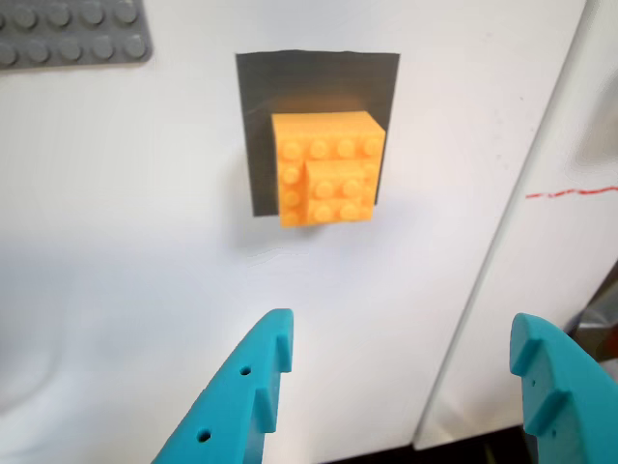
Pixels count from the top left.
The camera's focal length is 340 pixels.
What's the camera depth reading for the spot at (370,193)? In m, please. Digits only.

0.108

